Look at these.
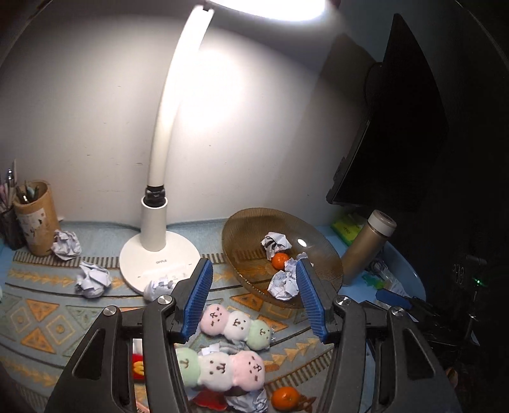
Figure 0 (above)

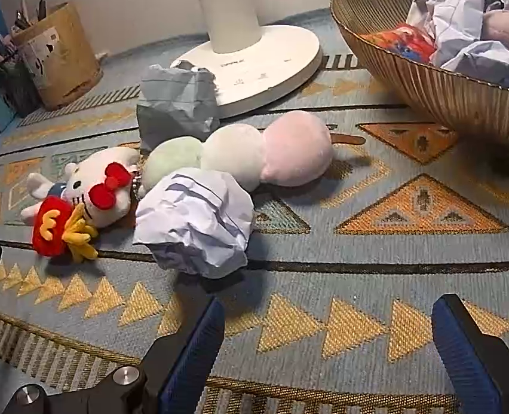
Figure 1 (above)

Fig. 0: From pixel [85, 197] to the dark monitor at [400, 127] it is 70.9 cm.
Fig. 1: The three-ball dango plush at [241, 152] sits 19.9 cm from the camera.
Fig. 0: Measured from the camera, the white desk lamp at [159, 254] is 33.0 cm away.
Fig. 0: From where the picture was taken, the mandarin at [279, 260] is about 41.0 cm away.
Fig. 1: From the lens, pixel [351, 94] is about 25.6 cm away.
